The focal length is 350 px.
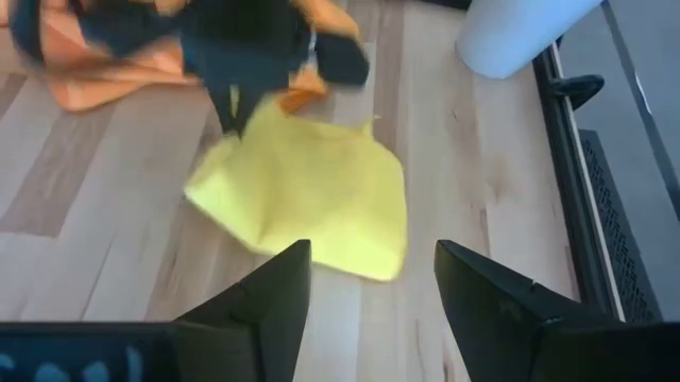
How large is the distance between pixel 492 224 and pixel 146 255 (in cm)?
33.5

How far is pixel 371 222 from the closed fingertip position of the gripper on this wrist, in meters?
0.21

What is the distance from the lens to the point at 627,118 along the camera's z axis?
68.45 inches

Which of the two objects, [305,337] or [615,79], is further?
[615,79]

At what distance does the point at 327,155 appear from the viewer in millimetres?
349

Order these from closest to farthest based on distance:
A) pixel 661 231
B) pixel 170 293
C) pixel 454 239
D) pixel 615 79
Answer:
1. pixel 170 293
2. pixel 454 239
3. pixel 661 231
4. pixel 615 79

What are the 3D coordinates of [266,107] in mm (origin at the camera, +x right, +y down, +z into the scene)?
(-78, -88, 356)

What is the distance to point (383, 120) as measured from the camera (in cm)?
39.5

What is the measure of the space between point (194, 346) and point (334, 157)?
1.034 feet

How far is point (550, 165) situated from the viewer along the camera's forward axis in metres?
0.41

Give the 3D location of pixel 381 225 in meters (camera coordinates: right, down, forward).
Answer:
(0.038, 0.031, 0.324)

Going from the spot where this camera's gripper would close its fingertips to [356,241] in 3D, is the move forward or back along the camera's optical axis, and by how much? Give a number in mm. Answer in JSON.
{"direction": "forward", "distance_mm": 202}

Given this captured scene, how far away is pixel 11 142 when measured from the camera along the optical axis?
31.2 cm

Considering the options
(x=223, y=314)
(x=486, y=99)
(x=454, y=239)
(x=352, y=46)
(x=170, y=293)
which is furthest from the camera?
(x=486, y=99)

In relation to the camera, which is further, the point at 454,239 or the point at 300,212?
the point at 454,239

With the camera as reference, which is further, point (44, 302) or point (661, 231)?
point (661, 231)

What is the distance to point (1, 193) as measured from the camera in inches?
11.52

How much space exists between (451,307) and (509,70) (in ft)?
1.43

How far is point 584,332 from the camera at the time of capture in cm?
5.0

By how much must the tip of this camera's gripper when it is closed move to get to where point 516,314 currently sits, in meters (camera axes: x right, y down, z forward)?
(0.023, 0.004, -0.045)

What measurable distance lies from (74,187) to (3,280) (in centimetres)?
8.7

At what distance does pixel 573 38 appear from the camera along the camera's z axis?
1946mm

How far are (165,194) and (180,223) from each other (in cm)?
3.2

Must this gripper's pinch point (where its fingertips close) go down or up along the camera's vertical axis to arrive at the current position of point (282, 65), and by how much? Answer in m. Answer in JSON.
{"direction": "up", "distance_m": 0.089}

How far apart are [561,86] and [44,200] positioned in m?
0.57

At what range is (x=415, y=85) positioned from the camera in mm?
426

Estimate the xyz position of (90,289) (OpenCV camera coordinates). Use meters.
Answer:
(-0.202, 0.078, 0.275)
